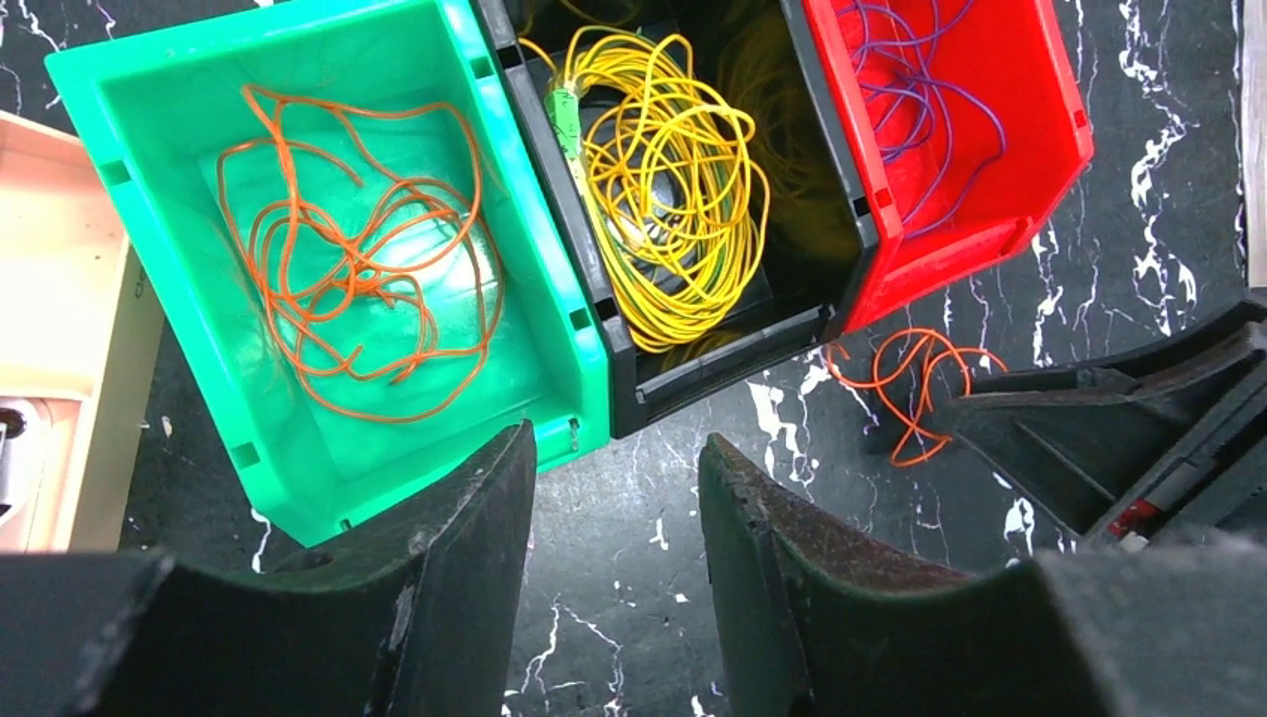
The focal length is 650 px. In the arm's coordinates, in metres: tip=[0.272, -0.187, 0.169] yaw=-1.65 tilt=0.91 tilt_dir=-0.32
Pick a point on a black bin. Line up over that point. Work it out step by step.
Black bin: pixel (789, 314)
Spot straight below the gripper: (519, 402)
Gap right in the picture ≈ 0.115 m
Gap up in the picture ≈ 0.040 m
Picture right, in the arm's axes = (cos(yaw), sin(yaw)) = (cos(-1.65), sin(-1.65)) = (-0.079, -0.997)
Picture up, in the arm's axes = (-sin(yaw), cos(yaw)) = (0.997, -0.079)
Move = gap right × picture right + gap up × picture up = 0.115 × (-0.079, -0.997) + 0.040 × (0.997, -0.079) = (0.031, -0.118) m
Goal = tip + move = (0.272, -0.187) + (0.031, -0.118) = (0.303, -0.305) m
Length of the move = √(0.031² + (-0.118)²) = 0.122 m
Lined up to begin with (within 0.02 m)? 0.122 ≥ 0.02, so no
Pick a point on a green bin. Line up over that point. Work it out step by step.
Green bin: pixel (380, 56)
Spot straight below the gripper: (519, 402)
Gap right in the picture ≈ -0.057 m
Gap up in the picture ≈ 0.125 m
Picture right, in the arm's axes = (cos(yaw), sin(yaw)) = (cos(-1.65), sin(-1.65)) = (-0.079, -0.997)
Picture up, in the arm's axes = (-sin(yaw), cos(yaw)) = (0.997, -0.079)
Move = gap right × picture right + gap up × picture up = -0.057 × (-0.079, -0.997) + 0.125 × (0.997, -0.079) = (0.129, 0.047) m
Goal = tip + move = (0.272, -0.187) + (0.129, 0.047) = (0.401, -0.140) m
Length of the move = √(0.129² + 0.047²) = 0.137 m
Lined up to begin with (within 0.02 m)? 0.137 ≥ 0.02, so no
